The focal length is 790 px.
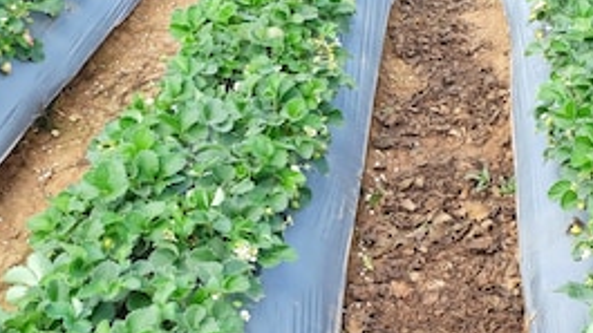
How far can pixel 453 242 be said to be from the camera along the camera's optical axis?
4091 millimetres

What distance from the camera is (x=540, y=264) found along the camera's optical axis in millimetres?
3483

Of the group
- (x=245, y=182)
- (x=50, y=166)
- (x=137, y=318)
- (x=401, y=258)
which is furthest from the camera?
(x=50, y=166)

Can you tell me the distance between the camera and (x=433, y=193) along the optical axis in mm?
4428

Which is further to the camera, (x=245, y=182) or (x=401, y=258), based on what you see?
(x=401, y=258)

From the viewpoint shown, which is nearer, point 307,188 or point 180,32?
point 307,188

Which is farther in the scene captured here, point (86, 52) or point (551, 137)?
point (86, 52)

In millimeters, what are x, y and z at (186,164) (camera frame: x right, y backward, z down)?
(-448, -3493, -15)

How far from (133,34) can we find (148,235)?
3.47 m

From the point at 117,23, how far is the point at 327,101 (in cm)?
248

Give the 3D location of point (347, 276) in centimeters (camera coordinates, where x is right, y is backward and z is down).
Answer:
(26, -390, 53)

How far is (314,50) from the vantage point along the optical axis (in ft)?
14.7

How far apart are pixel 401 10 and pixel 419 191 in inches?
90.9

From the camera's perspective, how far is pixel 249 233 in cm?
322

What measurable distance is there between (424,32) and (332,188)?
2400 millimetres

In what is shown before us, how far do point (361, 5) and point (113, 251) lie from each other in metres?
3.15

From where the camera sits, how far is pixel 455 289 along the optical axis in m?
3.83

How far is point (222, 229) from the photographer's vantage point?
3.12 meters

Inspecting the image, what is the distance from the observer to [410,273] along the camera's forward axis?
3.95m

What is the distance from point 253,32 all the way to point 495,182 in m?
1.59

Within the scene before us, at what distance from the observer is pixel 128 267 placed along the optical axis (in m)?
2.99

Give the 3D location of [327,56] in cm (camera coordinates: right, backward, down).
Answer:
(18, -451, -63)

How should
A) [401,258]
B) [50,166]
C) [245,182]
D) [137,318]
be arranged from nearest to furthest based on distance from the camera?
[137,318]
[245,182]
[401,258]
[50,166]
